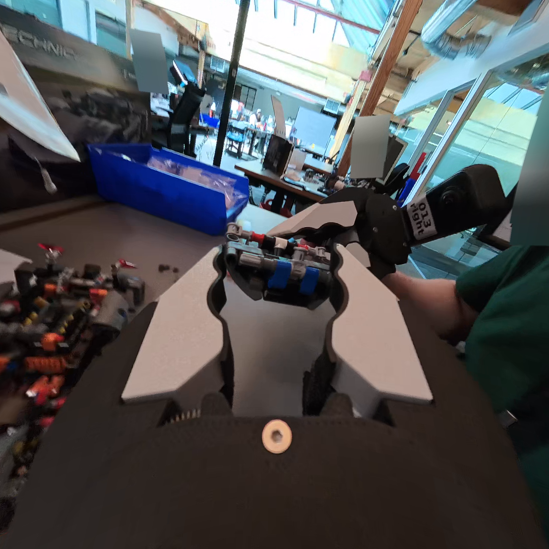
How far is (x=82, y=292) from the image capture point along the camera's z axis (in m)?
0.281

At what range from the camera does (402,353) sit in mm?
70

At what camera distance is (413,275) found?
9.598 ft

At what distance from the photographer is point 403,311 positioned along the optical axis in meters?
0.085

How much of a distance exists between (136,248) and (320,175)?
2609mm

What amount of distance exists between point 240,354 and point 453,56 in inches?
206.41

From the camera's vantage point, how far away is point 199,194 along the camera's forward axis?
476mm

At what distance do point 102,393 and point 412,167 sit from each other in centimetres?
535.8

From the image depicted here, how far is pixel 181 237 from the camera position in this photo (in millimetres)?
483

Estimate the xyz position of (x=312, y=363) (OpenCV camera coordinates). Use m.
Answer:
(0.049, 0.113, 0.306)

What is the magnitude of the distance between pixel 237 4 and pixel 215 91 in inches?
59.37

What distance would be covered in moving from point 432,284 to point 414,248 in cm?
418.3

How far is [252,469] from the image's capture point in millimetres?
45

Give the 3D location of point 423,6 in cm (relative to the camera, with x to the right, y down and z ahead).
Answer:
(215.6, -389.0, 336.9)

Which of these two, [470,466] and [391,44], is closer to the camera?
[470,466]

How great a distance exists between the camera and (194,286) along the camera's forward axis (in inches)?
3.87

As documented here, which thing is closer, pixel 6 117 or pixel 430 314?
pixel 6 117

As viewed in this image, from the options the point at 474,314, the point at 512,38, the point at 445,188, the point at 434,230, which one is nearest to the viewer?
the point at 445,188

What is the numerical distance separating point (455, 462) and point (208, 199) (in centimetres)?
50.0

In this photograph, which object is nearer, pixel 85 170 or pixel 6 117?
pixel 6 117

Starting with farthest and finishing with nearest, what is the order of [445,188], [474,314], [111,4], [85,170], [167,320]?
1. [111,4]
2. [85,170]
3. [474,314]
4. [445,188]
5. [167,320]

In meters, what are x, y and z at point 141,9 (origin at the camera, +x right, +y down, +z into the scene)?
(-2.715, -5.406, 4.828)

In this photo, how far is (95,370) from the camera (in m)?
0.068
